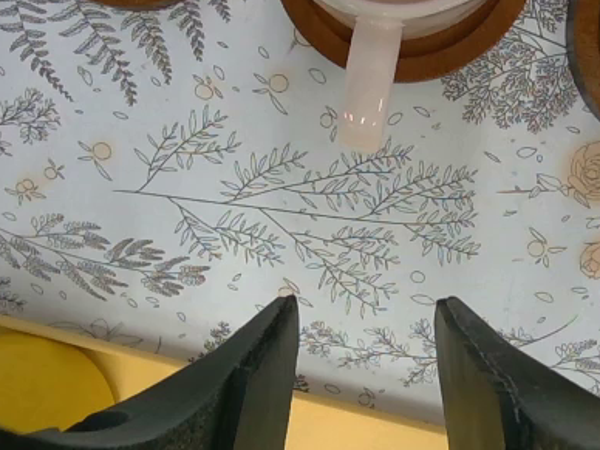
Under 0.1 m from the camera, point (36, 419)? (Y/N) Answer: N
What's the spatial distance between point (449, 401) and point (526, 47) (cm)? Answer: Approximately 18.2 cm.
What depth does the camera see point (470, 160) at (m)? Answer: The depth is 0.261 m.
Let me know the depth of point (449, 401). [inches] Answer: I'd say 4.7 in.
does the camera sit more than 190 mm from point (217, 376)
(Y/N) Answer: N
